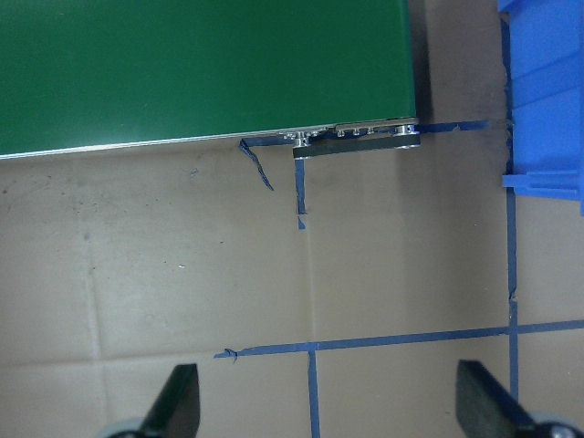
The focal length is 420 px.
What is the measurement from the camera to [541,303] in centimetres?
49.6

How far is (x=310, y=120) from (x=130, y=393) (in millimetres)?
375

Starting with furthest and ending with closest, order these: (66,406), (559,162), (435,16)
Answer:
(66,406), (435,16), (559,162)

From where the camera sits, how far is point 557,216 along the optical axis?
0.49 metres

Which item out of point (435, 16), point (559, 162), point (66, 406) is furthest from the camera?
point (66, 406)

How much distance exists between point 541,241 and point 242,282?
34.9cm

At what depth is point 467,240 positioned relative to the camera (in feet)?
1.60

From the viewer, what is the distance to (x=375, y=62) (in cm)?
39.8

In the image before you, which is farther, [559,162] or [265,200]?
[265,200]

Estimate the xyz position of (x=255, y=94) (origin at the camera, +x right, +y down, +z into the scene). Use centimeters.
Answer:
(-3.6, -11.7, 39.9)

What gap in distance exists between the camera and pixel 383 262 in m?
0.49

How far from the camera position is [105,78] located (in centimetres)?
39.5

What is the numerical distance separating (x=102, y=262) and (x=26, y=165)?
0.14 meters

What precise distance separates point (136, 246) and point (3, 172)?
167mm

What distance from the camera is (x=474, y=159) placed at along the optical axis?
0.48 meters

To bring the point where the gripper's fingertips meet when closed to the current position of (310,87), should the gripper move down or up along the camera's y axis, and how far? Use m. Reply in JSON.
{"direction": "up", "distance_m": 0.182}

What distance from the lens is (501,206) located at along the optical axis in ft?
1.59

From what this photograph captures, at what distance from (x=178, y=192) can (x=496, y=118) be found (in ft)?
1.20

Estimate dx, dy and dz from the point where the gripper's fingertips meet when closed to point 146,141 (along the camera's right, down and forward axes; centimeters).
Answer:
(-15.1, -13.0, 24.0)

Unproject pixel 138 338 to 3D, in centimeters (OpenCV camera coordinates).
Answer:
(-18.0, 13.9, 49.1)

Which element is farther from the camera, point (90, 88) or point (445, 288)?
point (445, 288)

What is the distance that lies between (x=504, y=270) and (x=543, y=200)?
92 mm

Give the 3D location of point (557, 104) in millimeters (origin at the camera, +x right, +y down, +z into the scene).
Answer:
(242, -105, 389)

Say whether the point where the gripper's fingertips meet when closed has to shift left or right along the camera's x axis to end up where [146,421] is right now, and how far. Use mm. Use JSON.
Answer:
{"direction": "left", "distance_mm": 51}

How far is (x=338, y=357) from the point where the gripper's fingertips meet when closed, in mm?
356

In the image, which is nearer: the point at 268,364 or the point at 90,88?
the point at 90,88

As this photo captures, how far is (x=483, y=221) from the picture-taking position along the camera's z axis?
0.49 metres
